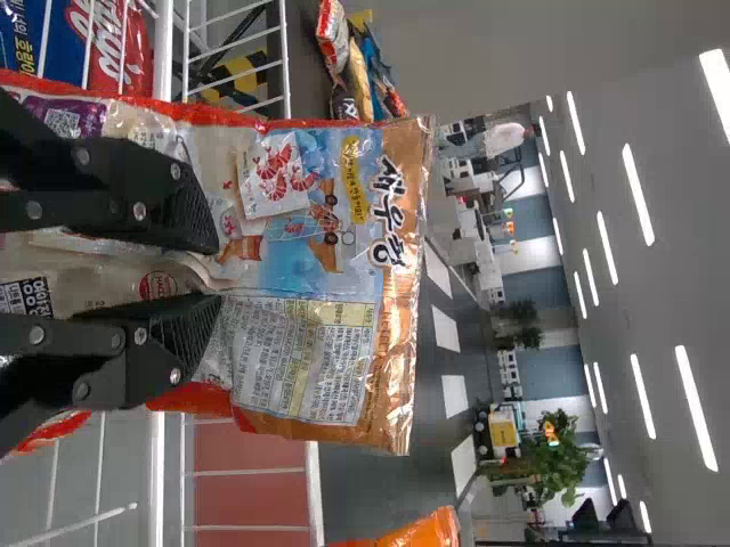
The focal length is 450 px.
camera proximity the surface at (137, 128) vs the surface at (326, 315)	surface at (326, 315)
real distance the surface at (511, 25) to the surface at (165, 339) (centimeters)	194.4
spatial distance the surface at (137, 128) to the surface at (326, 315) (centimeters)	10.6
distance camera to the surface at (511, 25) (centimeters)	171.4
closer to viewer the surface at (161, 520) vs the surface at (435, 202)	surface at (161, 520)
